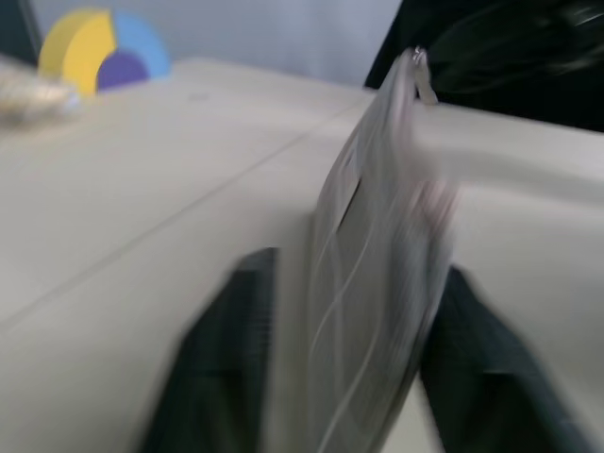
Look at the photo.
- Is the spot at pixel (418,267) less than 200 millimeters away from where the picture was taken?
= Yep
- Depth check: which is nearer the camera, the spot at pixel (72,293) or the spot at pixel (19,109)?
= spot at pixel (72,293)
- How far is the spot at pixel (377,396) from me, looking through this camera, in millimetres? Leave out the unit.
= 69
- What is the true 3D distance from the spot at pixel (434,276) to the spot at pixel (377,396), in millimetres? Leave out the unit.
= 25
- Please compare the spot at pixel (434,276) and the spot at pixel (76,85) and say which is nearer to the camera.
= spot at pixel (434,276)
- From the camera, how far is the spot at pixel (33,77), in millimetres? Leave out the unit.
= 373
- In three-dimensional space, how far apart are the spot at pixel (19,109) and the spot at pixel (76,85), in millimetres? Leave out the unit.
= 142
